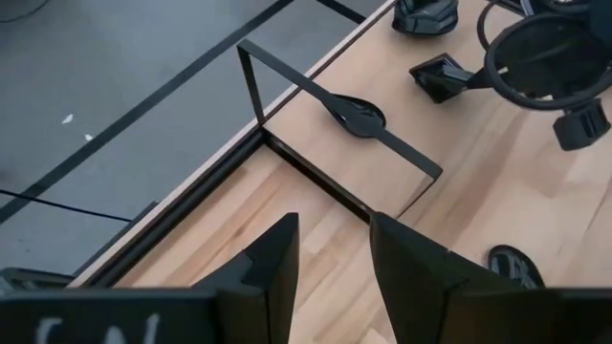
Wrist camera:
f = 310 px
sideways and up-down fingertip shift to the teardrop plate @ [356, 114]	right: 1.0 inches, up: 0.7 inches
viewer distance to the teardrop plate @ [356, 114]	9.2 inches
